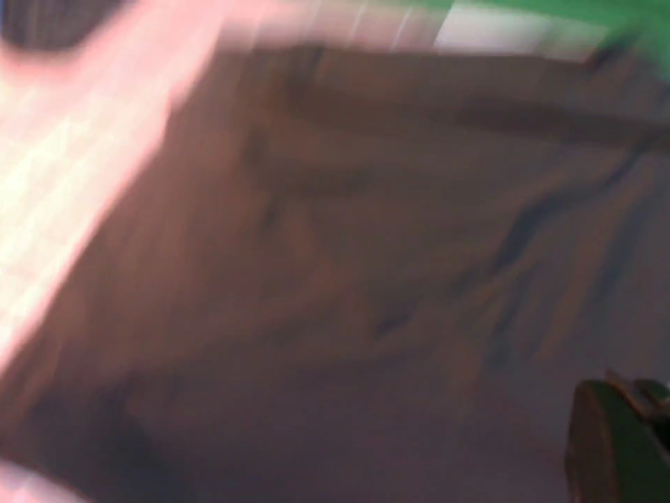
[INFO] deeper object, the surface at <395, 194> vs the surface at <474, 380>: the surface at <395, 194>
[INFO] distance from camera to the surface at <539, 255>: 452 mm
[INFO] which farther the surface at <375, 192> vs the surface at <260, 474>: the surface at <375, 192>
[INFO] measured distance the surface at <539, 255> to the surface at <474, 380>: 110 mm
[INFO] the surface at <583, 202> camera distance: 474 mm
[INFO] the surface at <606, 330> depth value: 414 mm
